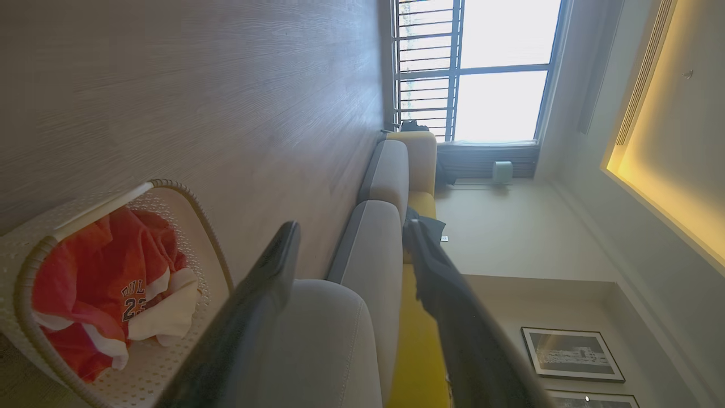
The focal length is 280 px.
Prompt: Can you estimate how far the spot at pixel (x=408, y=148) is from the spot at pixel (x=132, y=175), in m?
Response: approx. 2.52 m

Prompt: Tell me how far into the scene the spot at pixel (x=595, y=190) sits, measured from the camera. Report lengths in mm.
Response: approx. 2663 mm

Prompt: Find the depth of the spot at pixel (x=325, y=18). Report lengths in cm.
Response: approx. 134 cm

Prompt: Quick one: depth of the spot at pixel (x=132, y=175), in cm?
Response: approx. 46 cm

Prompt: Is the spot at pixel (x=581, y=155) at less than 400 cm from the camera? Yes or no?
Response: yes

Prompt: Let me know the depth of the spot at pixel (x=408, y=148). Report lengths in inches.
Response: approx. 110 in

